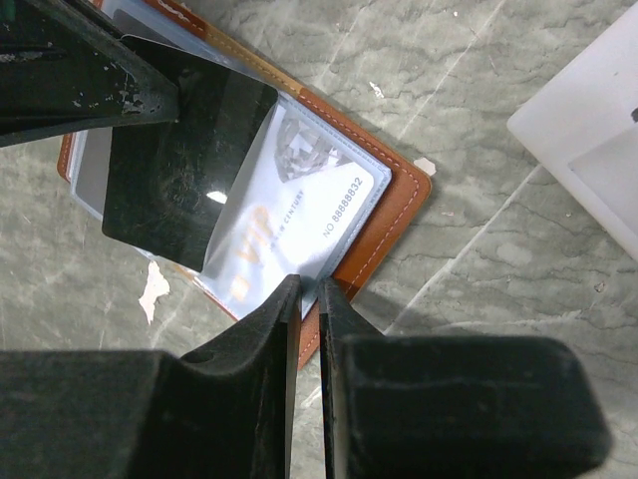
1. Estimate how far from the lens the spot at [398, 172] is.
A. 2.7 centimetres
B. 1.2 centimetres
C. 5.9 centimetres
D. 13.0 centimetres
D.
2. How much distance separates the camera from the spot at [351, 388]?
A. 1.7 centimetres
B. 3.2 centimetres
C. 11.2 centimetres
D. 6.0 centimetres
B.
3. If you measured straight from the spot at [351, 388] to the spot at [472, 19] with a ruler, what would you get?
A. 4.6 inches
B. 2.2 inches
A.
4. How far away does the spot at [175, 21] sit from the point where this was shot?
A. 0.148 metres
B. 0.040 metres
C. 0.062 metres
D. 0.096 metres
A.
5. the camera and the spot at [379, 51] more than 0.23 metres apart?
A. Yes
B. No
B.
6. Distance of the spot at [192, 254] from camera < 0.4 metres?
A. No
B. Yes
B.
